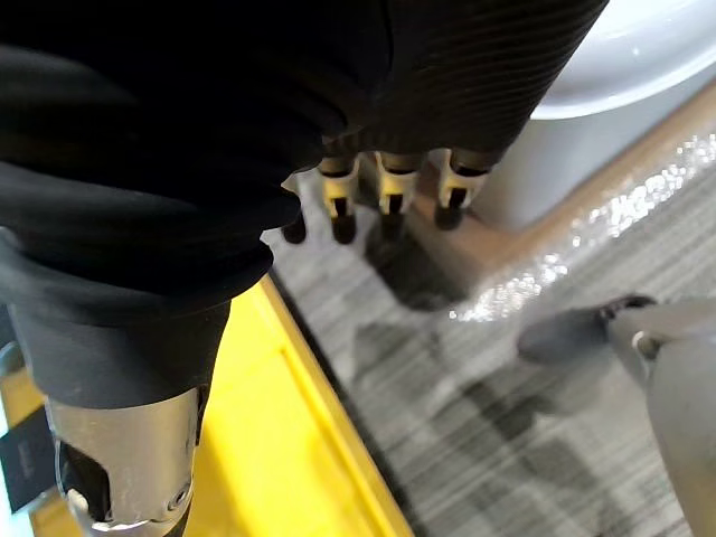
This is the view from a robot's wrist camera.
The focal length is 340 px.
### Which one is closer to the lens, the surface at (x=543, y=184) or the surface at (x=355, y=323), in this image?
the surface at (x=543, y=184)

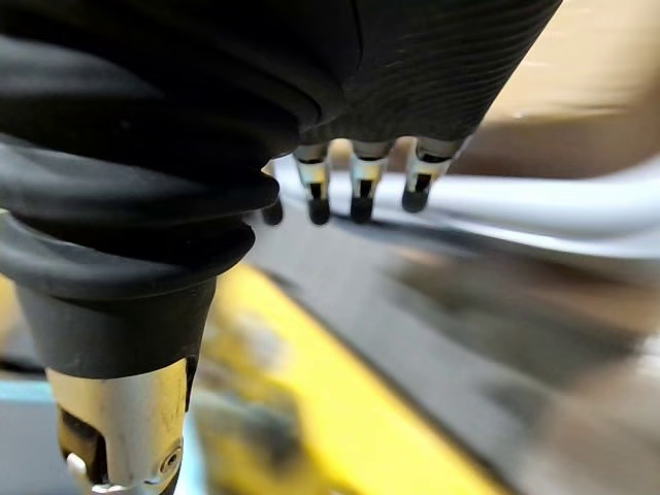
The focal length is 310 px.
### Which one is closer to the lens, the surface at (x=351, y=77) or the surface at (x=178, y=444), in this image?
the surface at (x=351, y=77)

